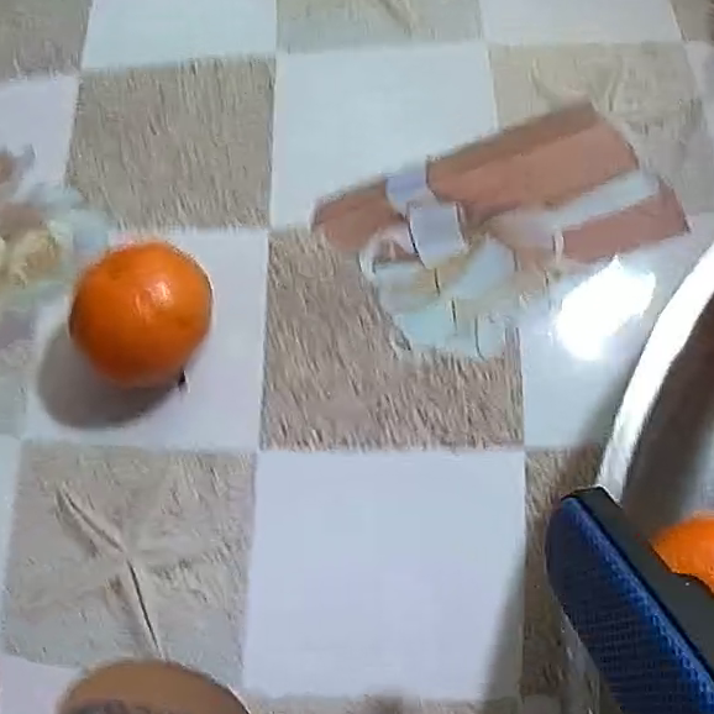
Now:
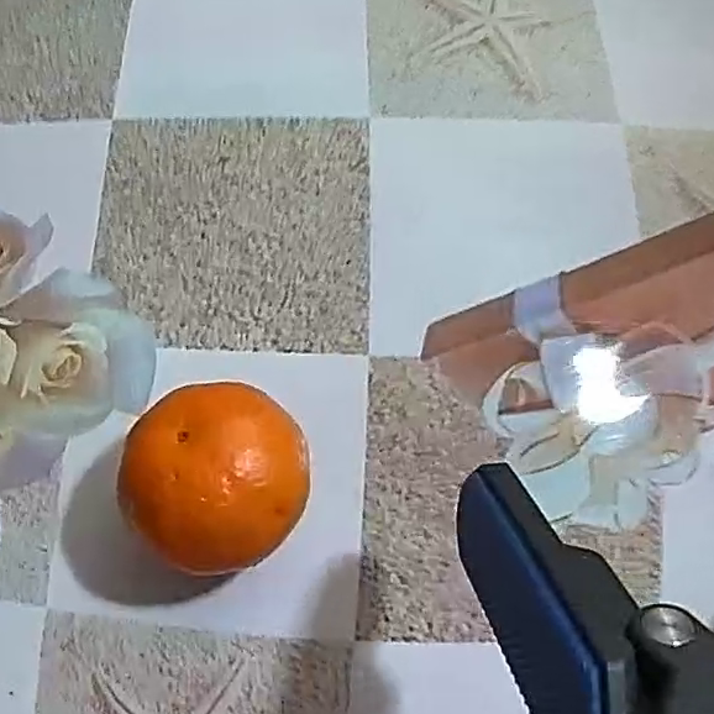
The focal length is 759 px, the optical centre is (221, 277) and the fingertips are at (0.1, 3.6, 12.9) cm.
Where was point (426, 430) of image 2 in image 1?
[314, 281]
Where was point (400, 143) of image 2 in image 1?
[300, 70]
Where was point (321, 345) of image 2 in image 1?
[232, 222]
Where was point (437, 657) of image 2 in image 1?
[328, 462]
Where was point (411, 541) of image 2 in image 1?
[304, 367]
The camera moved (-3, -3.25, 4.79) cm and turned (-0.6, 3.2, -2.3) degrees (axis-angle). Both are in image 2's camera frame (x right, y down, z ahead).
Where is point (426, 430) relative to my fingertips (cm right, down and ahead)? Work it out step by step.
Same point in image 1: (314, 281)
Lens distortion: small
Corrected for the turn = (314, 281) rotated by (0.6, -3.2, 2.3) degrees = (271, 276)
Parallax in x = 271 - 426 = -155 px
Pixels from centre = 271 - 221 = 50 px
Depth = (focal length · move right - pixels from centre · move ahead) / parallax = (759 · (-3) - 50 · 4.79) / (-155) = (-2277 - 239.5) / (-155) = -2516.5 / (-155) = 16.2 cm
Right of the camera ≈ 4.6 cm
Down from the camera ≈ 3.4 cm
Offset = (right, down, depth) - fingertips = (4.6, 3.4, 16.2) - (0.1, 3.6, 12.9) = (4.5, -0.2, 3.3) cm
Between the fingers? no
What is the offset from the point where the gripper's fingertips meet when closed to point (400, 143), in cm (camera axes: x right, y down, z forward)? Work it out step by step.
Same point in image 1: (300, 70)
Lens distortion: small
Corrected for the turn = (300, 70) rotated by (0.6, -3.2, 2.3) degrees = (266, 65)
Parallax in x = 266 - 400 = -134 px
Pixels from centre = 266 - 221 = 45 px
Depth = (focal length · move right - pixels from centre · move ahead) / parallax = (759 · (-3) - 45 · 4.79) / (-134) = (-2277 - 215.55) / (-134) = -2492.55 / (-134) = 18.6 cm
Right of the camera ≈ 4.6 cm
Down from the camera ≈ -3.4 cm
Offset = (right, down, depth) - fingertips = (4.6, -3.4, 18.6) - (0.1, 3.6, 12.9) = (4.5, -7.0, 5.7) cm
Between the fingers? no
